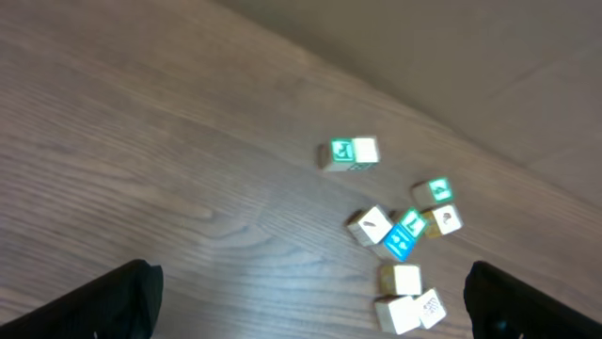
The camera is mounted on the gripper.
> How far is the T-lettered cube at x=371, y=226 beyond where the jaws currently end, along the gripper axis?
204 mm
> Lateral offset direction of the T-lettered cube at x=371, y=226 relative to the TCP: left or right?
right
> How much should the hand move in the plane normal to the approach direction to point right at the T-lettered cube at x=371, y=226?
75 mm to the right and 131 mm down
